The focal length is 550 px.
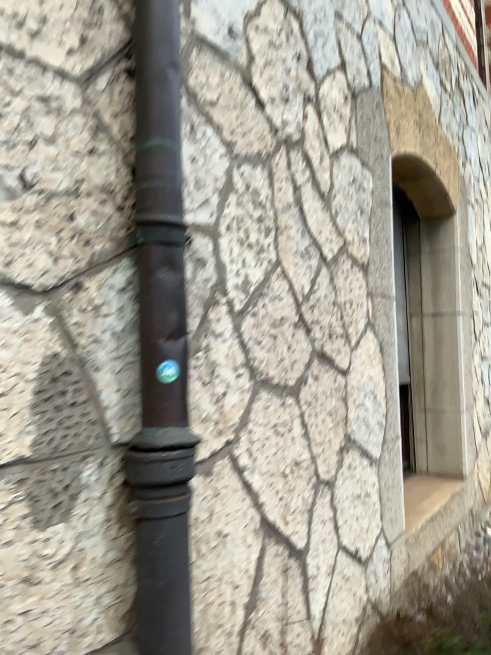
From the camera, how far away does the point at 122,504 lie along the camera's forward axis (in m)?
1.12

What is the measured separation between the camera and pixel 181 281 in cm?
114

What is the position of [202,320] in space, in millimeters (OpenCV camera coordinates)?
(-108, -1, 1393)

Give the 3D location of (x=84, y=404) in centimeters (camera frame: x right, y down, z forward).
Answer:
(-31, 16, 107)

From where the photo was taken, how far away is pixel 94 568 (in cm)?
107

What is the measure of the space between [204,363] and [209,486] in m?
0.31

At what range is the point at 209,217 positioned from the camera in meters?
1.45

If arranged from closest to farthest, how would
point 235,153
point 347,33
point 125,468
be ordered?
1. point 125,468
2. point 235,153
3. point 347,33

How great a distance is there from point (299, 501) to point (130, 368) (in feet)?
2.83

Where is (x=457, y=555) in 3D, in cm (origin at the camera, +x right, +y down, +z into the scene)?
(104, 115, 267)

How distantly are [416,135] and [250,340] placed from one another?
2207mm

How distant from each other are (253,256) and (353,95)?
118 cm

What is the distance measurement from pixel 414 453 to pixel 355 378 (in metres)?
1.95

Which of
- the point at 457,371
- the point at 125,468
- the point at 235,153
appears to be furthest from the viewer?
the point at 457,371

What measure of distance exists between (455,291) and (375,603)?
2.22m

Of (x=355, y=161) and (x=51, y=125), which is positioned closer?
(x=51, y=125)

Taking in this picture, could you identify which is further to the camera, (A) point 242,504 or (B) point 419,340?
(B) point 419,340

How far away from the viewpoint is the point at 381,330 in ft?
8.22

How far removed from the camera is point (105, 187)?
113 centimetres

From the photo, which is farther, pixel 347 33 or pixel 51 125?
pixel 347 33

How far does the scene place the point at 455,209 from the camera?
3693mm

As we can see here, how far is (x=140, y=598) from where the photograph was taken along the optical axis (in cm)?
108

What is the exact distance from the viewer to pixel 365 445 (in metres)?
2.26
